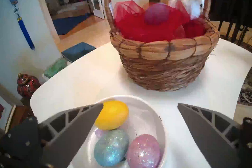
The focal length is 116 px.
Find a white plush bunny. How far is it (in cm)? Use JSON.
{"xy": [191, 2], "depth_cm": 25.1}
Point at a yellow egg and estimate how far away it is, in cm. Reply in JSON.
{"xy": [111, 115], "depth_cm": 15.2}
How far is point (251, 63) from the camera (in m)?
0.323
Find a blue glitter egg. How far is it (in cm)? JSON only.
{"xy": [111, 148], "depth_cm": 13.4}
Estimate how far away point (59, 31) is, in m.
2.804
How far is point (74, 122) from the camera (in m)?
0.072
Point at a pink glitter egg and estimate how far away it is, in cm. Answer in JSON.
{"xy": [142, 153], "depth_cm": 12.4}
